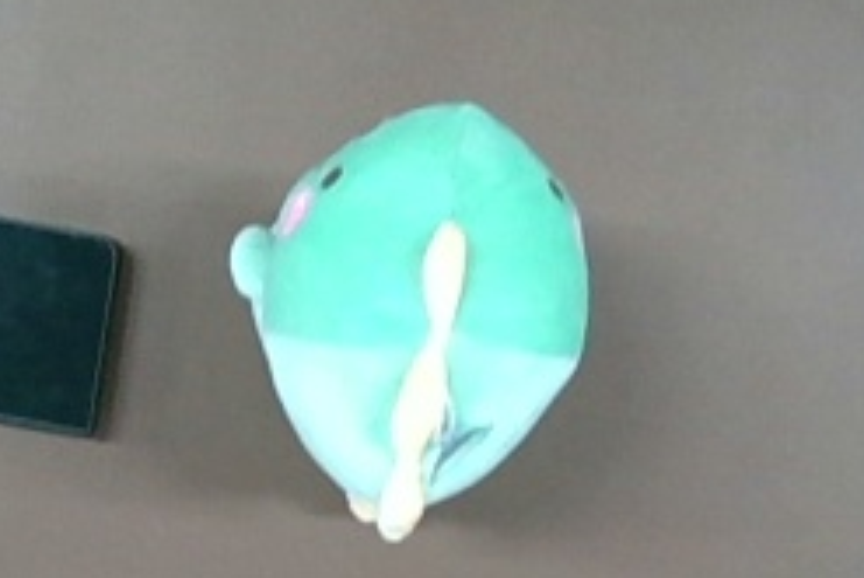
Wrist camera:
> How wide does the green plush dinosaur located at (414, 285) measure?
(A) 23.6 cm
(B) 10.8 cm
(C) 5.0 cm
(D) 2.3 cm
B
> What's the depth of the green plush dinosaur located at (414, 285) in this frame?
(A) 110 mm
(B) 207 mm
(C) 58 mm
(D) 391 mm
D
